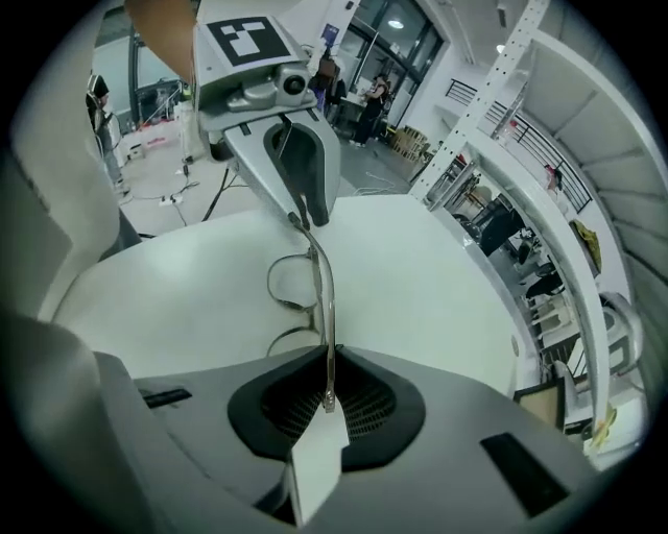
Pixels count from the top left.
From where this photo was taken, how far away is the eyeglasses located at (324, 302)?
15.2 cm

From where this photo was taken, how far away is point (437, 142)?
336.6 cm

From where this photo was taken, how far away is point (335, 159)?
13.0 cm

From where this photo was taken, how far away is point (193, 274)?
12.2 cm

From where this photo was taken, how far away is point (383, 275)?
20.0 cm

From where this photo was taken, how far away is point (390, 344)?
14.9 cm

